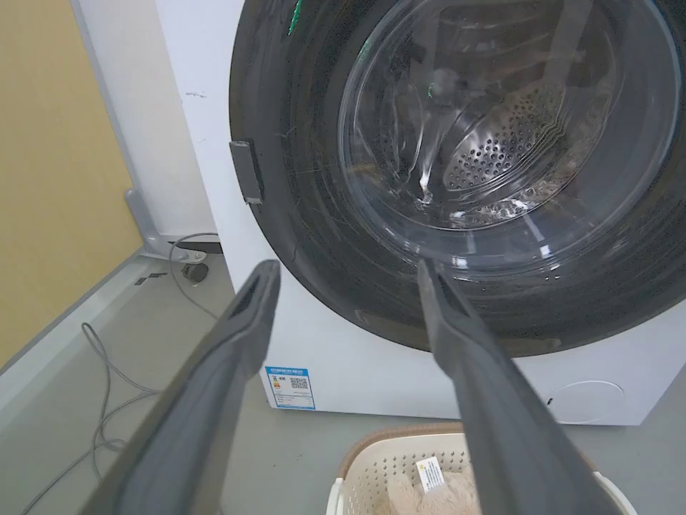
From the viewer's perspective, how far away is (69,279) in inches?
32.59

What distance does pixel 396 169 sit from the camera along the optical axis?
390 millimetres

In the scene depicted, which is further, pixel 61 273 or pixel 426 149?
pixel 61 273

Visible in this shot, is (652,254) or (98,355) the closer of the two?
(652,254)

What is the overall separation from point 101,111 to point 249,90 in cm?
80.8

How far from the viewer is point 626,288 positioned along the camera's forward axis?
1.117 ft

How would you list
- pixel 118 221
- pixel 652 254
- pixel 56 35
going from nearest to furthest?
1. pixel 652 254
2. pixel 56 35
3. pixel 118 221

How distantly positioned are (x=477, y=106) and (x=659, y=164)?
180mm

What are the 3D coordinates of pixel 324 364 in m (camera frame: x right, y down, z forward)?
(-0.029, 0.161, 0.528)

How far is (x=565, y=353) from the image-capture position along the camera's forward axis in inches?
17.85

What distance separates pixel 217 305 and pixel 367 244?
2.114 ft

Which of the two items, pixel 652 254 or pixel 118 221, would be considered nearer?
pixel 652 254

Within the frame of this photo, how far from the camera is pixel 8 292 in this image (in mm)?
701

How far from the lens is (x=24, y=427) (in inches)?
26.32

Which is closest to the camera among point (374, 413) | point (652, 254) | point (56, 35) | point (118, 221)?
point (652, 254)

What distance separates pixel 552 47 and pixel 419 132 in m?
0.144

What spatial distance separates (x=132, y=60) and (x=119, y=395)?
767 mm

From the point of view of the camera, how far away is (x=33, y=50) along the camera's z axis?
27.32 inches

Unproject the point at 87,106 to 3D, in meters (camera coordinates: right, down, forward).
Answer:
(-0.615, -0.363, 0.828)

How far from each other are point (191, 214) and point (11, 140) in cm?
44.4

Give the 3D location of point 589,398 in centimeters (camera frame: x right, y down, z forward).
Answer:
(36.4, 20.9, 49.7)

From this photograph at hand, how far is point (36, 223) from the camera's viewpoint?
743 millimetres

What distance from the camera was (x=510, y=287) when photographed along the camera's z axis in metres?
0.381
